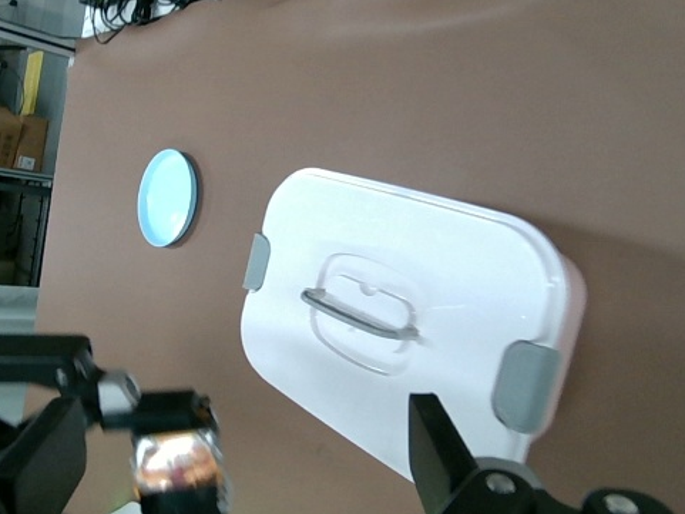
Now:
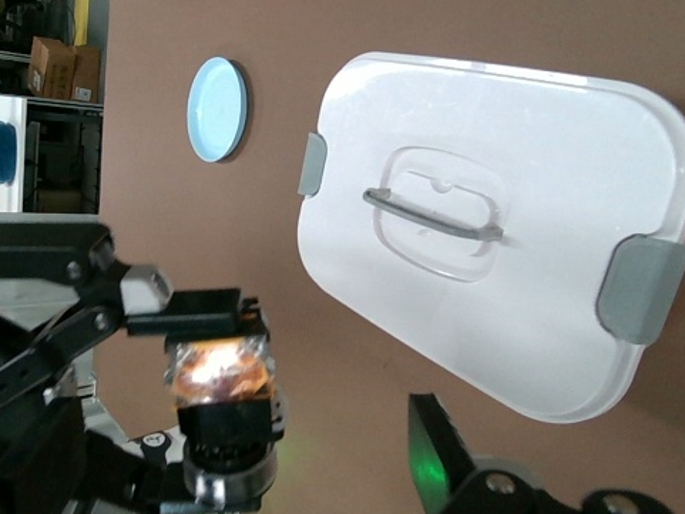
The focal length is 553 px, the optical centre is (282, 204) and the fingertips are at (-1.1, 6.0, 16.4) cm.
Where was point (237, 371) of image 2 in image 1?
[190, 460]
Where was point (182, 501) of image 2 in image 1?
out of view
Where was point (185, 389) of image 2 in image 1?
[147, 476]
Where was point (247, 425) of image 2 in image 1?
[197, 507]
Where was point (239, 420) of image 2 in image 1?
[191, 503]
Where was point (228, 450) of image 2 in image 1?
out of view
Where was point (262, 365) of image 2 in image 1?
[212, 455]
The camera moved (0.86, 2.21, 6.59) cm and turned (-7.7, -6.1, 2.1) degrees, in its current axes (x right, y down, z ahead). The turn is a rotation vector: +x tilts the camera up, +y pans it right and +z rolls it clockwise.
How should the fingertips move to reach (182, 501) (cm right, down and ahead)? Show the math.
Match in image 1: out of view, so can't triangulate
Depth ≈ 18.3 cm
Right of the camera = (x - centre x) × depth / focal length = (182 - 282) × 18.3 / 553 = -3.3 cm
Down from the camera = (y - centre y) × depth / focal length = (501 - 204) × 18.3 / 553 = 9.8 cm
From the fingertips = (right, down, depth) - fingertips = (-3.3, 9.8, 18.3) - (-1.1, 6.0, 16.4) = (-2.2, 3.8, 1.9) cm
Between the fingers? no
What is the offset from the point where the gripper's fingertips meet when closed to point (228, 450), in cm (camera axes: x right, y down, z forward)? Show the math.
Match in image 1: out of view, so can't triangulate
Depth ≈ 16.8 cm
Right of the camera = (x - centre x) × depth / focal length = (228 - 282) × 16.8 / 553 = -1.6 cm
Down from the camera = (y - centre y) × depth / focal length = (450 - 204) × 16.8 / 553 = 7.5 cm
From the fingertips = (right, down, depth) - fingertips = (-1.6, 7.5, 16.8) - (-1.1, 6.0, 16.4) = (-0.5, 1.5, 0.4) cm
Between the fingers? maybe
